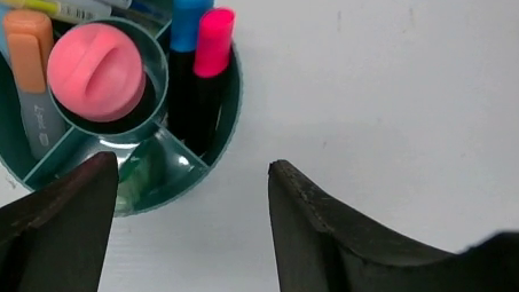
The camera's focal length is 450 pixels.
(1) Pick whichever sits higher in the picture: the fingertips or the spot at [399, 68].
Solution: the spot at [399, 68]
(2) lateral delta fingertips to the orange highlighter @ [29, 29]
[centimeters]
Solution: 8.1 left
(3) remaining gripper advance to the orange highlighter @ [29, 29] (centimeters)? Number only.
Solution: 8.7
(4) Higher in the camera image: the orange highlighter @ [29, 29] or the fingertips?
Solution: the orange highlighter @ [29, 29]
